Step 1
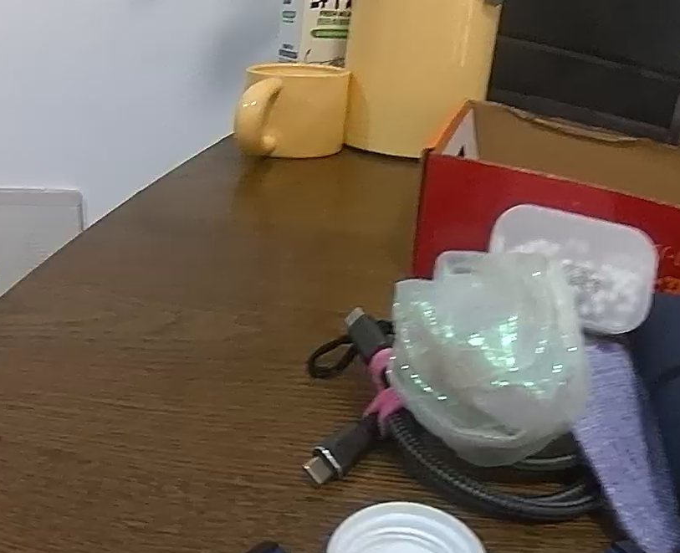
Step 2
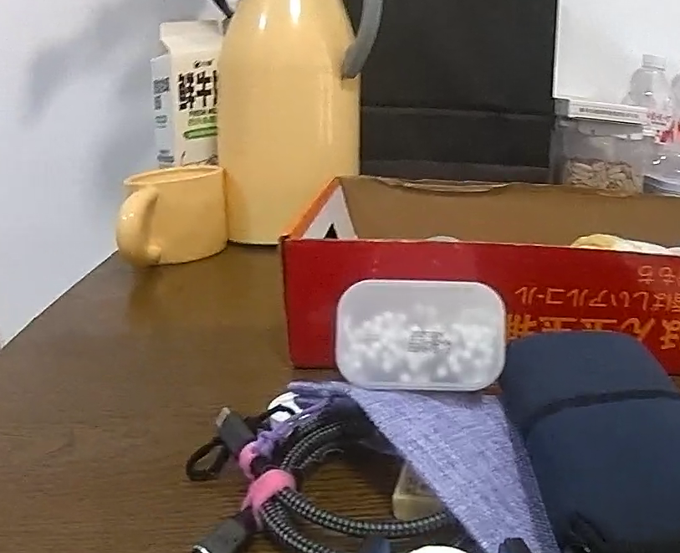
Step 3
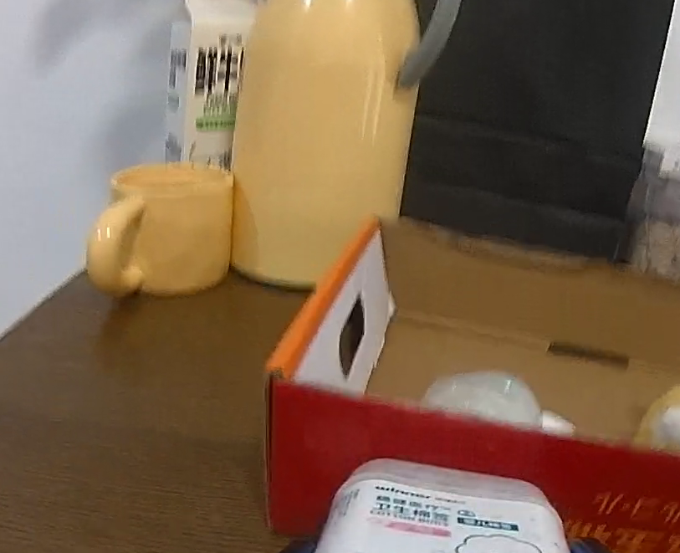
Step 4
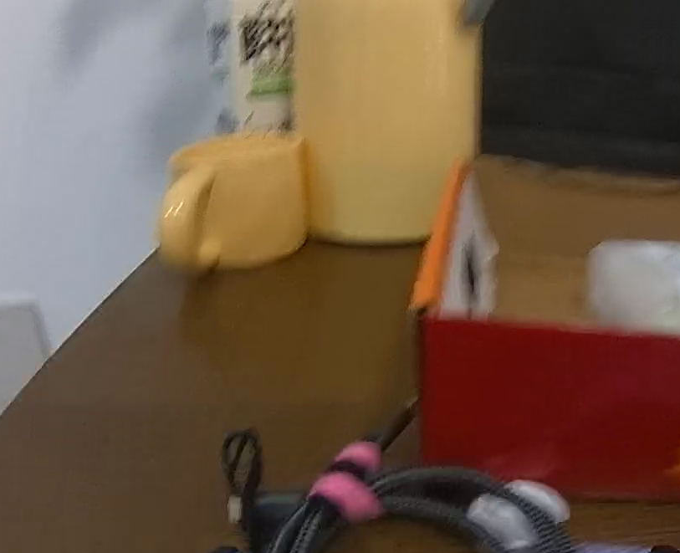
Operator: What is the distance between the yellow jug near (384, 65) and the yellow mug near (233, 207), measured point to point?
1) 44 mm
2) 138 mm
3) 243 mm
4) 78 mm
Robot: 2
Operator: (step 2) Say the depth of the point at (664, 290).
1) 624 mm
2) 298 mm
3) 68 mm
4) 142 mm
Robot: 2
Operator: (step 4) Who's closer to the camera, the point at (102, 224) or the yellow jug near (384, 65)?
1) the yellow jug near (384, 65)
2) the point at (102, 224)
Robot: 1
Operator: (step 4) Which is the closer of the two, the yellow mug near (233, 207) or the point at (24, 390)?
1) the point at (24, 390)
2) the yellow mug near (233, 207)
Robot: 1
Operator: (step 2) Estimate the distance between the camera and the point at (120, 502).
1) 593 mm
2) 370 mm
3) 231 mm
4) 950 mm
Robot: 3
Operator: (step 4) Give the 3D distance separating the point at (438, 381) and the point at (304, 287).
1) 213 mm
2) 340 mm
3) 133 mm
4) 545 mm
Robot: 1
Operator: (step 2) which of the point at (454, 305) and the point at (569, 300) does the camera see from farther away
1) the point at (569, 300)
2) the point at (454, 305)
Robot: 1
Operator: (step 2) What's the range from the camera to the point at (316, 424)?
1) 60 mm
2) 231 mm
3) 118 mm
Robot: 2
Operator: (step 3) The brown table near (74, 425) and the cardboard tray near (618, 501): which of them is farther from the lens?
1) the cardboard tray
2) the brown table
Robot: 2
